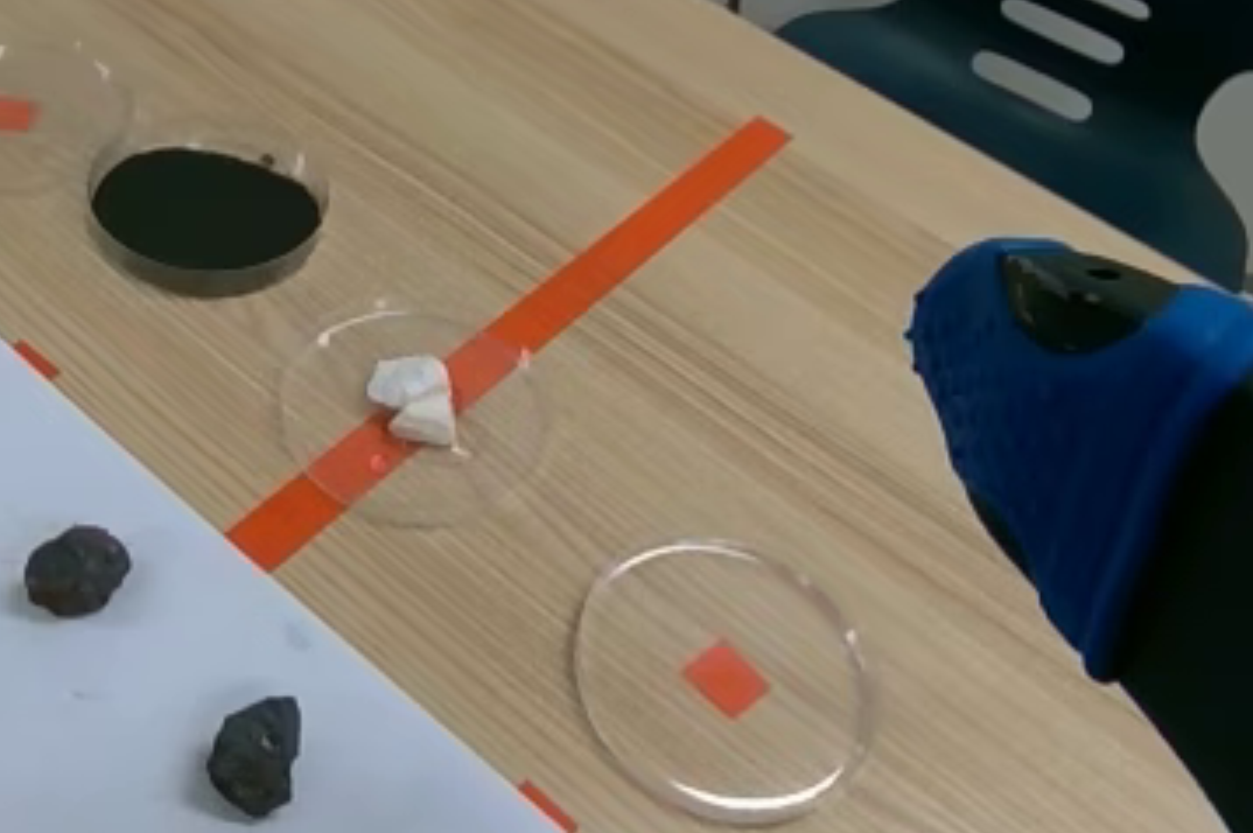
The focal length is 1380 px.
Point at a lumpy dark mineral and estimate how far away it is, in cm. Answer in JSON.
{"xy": [75, 568], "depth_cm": 37.1}
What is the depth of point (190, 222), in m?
0.49
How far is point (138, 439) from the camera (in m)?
0.42
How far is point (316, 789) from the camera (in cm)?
35.4
